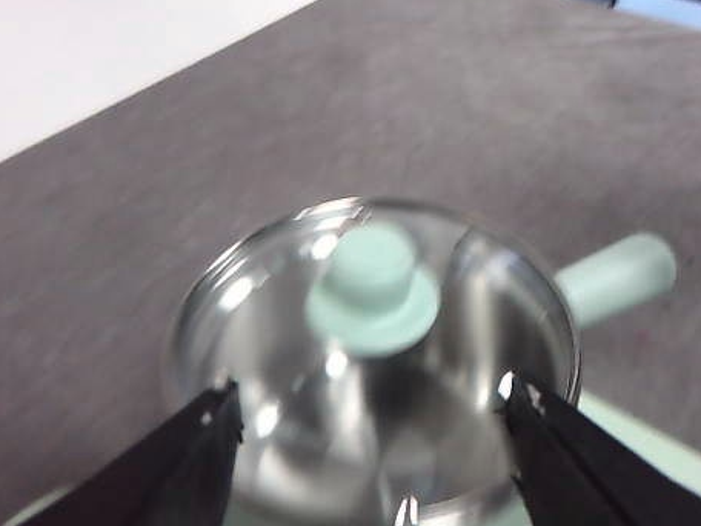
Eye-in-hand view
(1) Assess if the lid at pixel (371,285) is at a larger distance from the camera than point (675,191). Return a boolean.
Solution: false
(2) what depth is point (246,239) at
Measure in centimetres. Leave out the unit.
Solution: 30.9
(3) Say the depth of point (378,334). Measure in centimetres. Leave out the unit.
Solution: 25.5
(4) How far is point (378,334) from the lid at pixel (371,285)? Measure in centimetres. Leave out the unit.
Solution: 1.9
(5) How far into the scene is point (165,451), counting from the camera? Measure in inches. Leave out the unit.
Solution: 3.8
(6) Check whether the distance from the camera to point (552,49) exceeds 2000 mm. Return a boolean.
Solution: false
